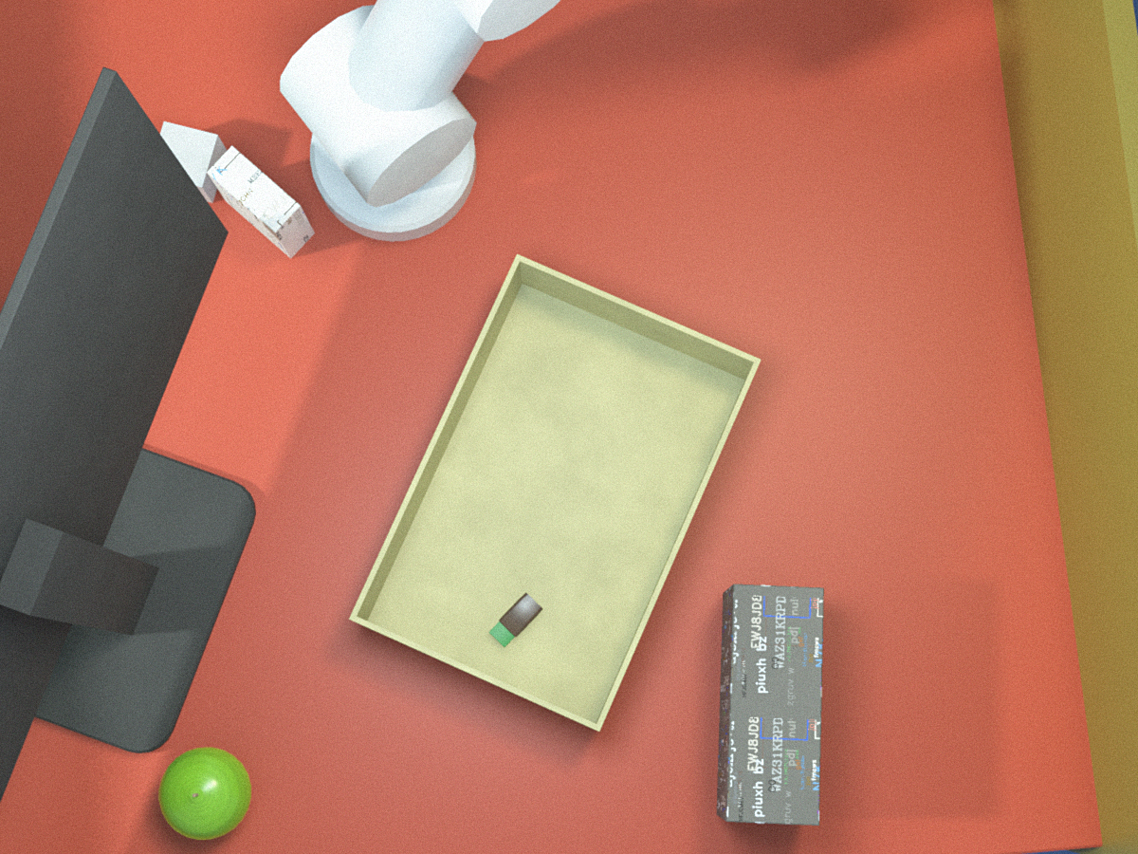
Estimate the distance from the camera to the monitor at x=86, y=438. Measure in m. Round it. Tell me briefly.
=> Approximately 1.2 meters.
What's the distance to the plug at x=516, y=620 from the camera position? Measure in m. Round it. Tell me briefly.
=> The depth is 1.4 meters.
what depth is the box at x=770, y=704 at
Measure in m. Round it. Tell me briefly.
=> 1.3 meters or so.
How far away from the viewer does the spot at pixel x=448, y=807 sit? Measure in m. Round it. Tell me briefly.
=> 1.4 meters or so.
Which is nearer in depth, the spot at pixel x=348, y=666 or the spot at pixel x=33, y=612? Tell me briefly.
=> The spot at pixel x=33, y=612, by the look of it.
